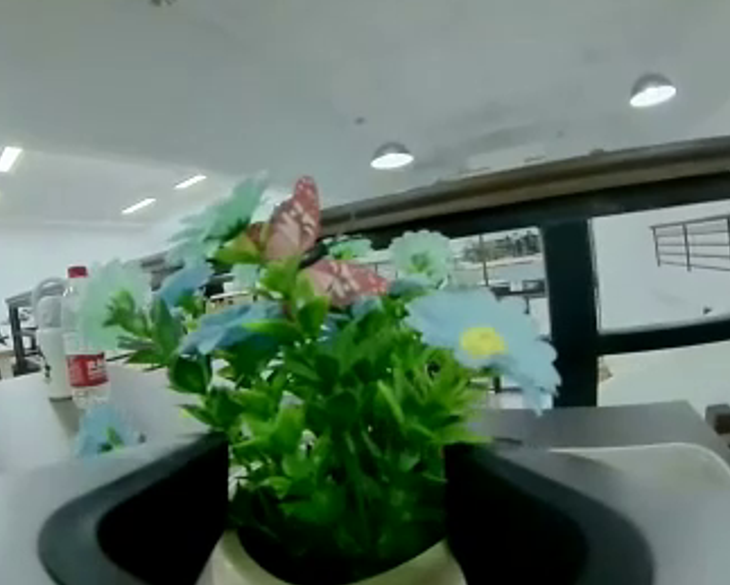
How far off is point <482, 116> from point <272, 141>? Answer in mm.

about 3347 millimetres

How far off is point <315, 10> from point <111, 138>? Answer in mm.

about 2278 millimetres

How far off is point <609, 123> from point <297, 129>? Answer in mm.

about 5392 millimetres

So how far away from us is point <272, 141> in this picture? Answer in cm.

about 399.2 centimetres

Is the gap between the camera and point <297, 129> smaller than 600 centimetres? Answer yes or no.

yes

